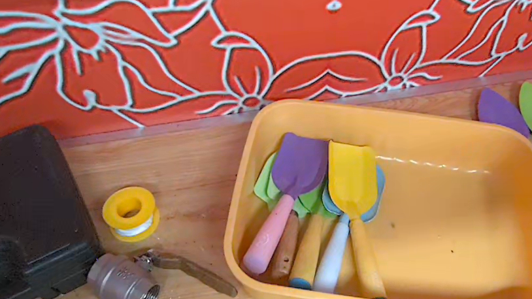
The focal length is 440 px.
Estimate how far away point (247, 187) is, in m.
0.51
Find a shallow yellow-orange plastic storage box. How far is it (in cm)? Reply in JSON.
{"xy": [468, 241], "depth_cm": 54.1}
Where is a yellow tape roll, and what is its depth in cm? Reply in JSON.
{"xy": [132, 217], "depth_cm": 50.0}
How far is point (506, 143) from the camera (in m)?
0.56
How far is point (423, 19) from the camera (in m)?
0.63
